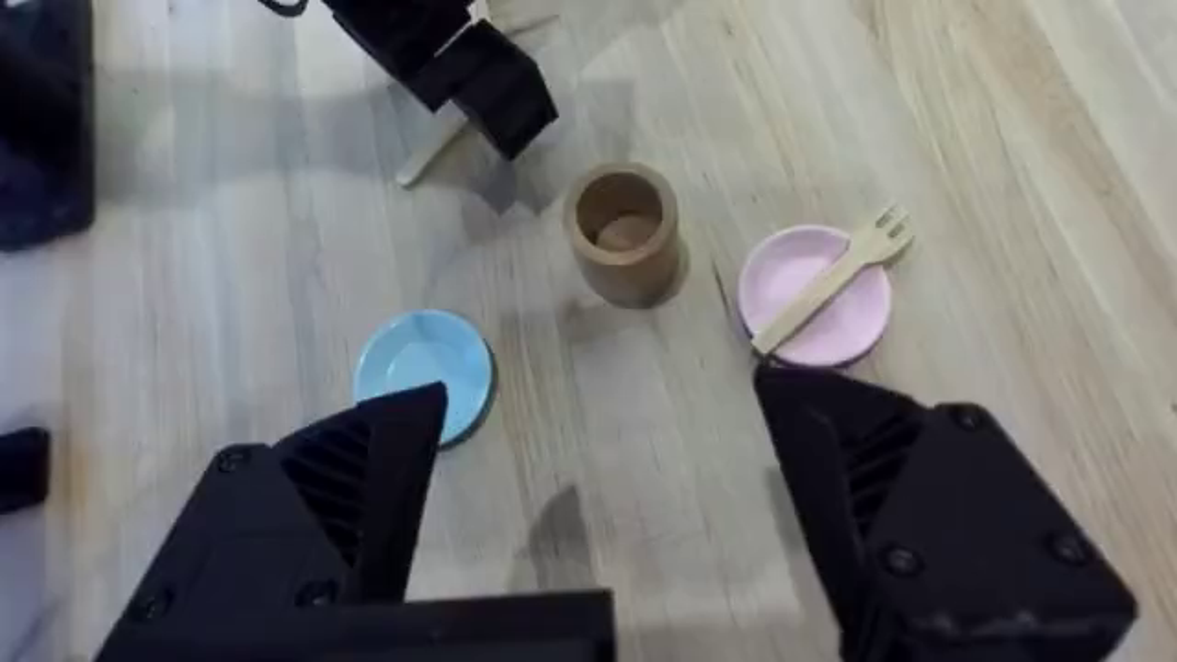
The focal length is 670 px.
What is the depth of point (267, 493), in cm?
13.3
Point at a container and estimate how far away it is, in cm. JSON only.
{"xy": [624, 228], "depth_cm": 38.1}
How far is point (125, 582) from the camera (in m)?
0.37
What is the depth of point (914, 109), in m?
0.40
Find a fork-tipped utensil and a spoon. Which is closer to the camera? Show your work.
Fork-tipped utensil: at (832, 282), depth: about 35.6 cm
Spoon: at (434, 151), depth: about 42.5 cm
Comparison: 35.6 < 42.5
Answer: fork-tipped utensil
